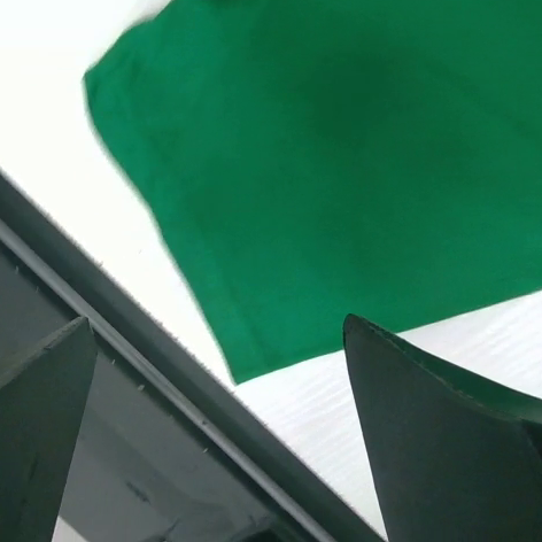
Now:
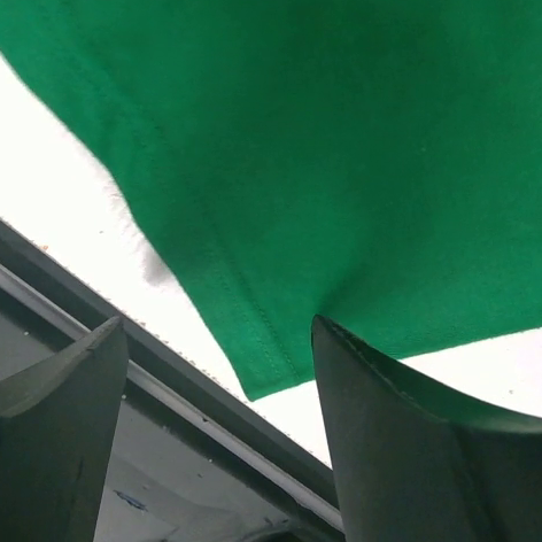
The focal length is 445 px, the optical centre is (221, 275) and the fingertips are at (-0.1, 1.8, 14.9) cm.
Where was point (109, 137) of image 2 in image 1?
[154, 184]
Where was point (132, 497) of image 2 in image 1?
[139, 489]
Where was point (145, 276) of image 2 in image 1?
[168, 280]
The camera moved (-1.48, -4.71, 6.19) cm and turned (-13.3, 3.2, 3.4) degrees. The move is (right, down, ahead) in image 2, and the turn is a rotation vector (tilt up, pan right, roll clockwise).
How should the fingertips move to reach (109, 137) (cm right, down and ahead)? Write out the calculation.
Match in image 1: (154, 184)
Lens distortion: small
Corrected for the turn = (154, 184) rotated by (13.3, -3.2, -3.4) degrees = (113, 73)
Parallax in y = 73 - 137 = -64 px
Pixels from centre = 73 - 275 = -202 px
Depth = (focal length * move down - pixels from centre * move ahead) / parallax = (445 * (-4.71) - (-202) * 6.19) / (-64) = (-2095.95 - (-1250.38)) / (-64) = -845.57 / (-64) = 13.2 cm
Right of the camera = (x - centre x) * depth / focal length = (109 - 221) * 13.2 / 445 = -3.3 cm
Down from the camera = (y - centre y) * depth / focal length = (137 - 275) * 13.2 / 445 = -4.1 cm
Offset = (right, down, depth) - fingertips = (-3.3, -4.1, 13.2) - (-0.1, 1.8, 14.9) = (-3.2, -5.9, -1.7) cm
If I closed now, would that point be between the fingertips? no
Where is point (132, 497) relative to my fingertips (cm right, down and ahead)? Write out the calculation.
Match in image 1: (139, 489)
Lens distortion: small
Corrected for the turn = (139, 489) rotated by (13.3, -3.2, -3.4) degrees = (130, 379)
Parallax in y = 379 - 497 = -118 px
Pixels from centre = 379 - 275 = 104 px
Depth = (focal length * move down - pixels from centre * move ahead) / parallax = (445 * (-4.71) - 104 * 6.19) / (-118) = (-2095.95 - 643.76) / (-118) = -2739.71 / (-118) = 23.2 cm
Right of the camera = (x - centre x) * depth / focal length = (132 - 221) * 23.2 / 445 = -4.6 cm
Down from the camera = (y - centre y) * depth / focal length = (497 - 275) * 23.2 / 445 = 11.6 cm
Offset = (right, down, depth) - fingertips = (-4.6, 11.6, 23.2) - (-0.1, 1.8, 14.9) = (-4.5, 9.8, 8.3) cm
If I closed now, would that point be between the fingertips? no
